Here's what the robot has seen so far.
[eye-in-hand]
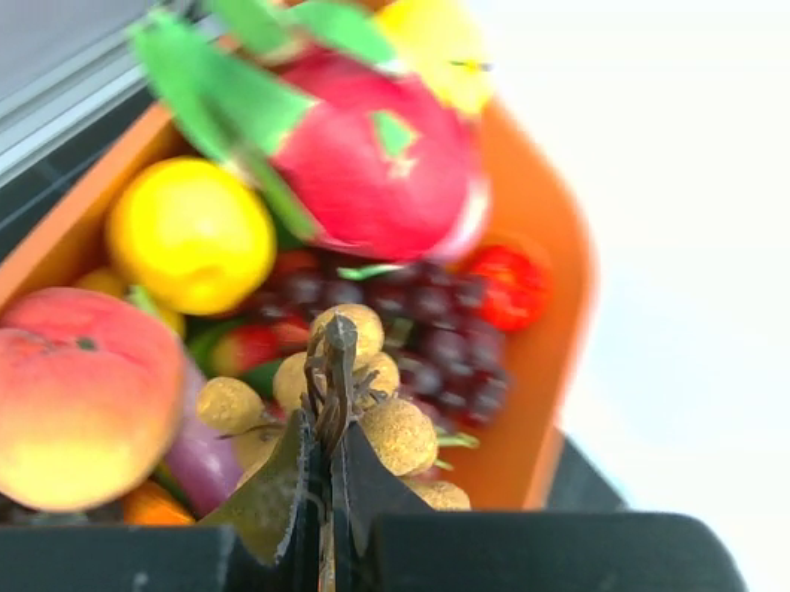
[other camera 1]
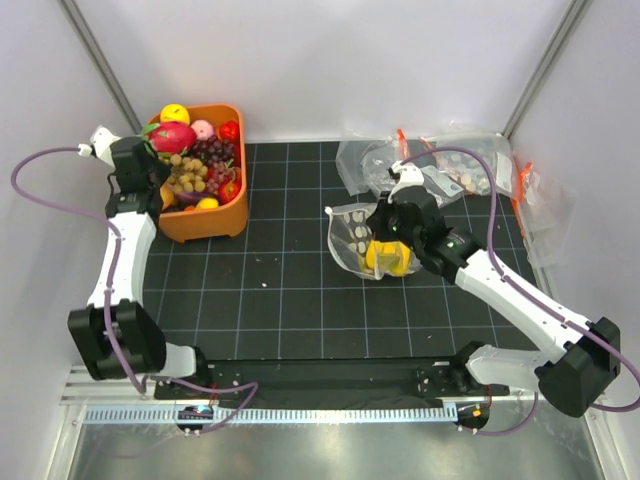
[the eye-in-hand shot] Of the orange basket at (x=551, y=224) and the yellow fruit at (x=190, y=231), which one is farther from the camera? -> the orange basket
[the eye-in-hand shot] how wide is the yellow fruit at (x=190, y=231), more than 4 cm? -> yes
